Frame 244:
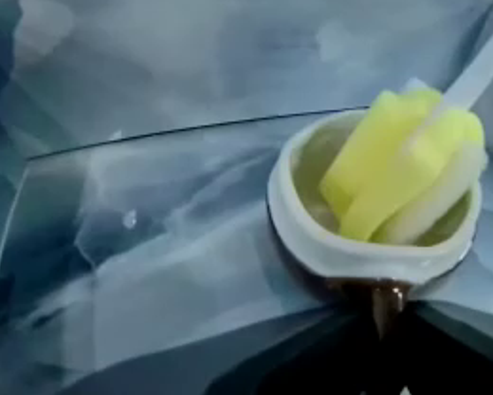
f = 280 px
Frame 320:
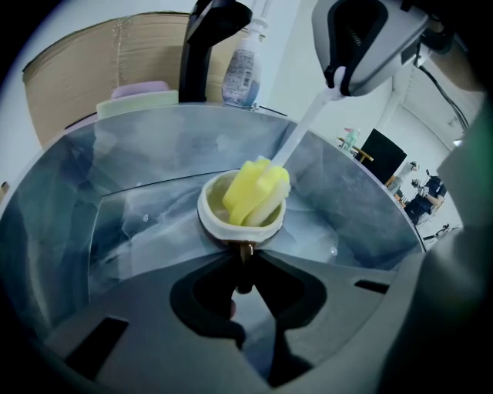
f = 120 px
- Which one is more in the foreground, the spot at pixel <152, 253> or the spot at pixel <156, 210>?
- The spot at pixel <152, 253> is in front.
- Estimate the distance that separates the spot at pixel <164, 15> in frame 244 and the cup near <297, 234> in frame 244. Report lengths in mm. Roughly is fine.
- They're about 152 millimetres apart.
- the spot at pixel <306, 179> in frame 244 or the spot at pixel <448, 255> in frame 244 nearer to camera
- The spot at pixel <448, 255> in frame 244, by the look of it.
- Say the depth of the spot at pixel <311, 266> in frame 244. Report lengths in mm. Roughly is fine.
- It's 116 millimetres away.
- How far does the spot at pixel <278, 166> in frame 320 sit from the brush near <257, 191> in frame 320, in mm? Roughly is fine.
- Roughly 34 millimetres in a straight line.
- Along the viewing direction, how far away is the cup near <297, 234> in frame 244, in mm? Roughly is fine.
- The camera is 119 millimetres from the cup near <297, 234> in frame 244.
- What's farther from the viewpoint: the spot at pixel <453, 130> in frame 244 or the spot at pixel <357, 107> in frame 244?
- That would be the spot at pixel <357, 107> in frame 244.
